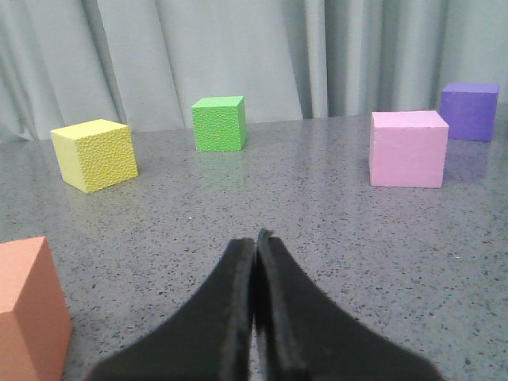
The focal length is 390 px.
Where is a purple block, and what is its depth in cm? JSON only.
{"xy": [468, 103], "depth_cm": 47.1}
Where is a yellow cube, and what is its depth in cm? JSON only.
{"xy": [94, 150], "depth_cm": 40.1}
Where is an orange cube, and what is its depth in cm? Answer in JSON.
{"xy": [36, 327], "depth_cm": 17.4}
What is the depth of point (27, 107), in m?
0.62
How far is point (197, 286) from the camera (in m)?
0.25
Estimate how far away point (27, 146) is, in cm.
60.2
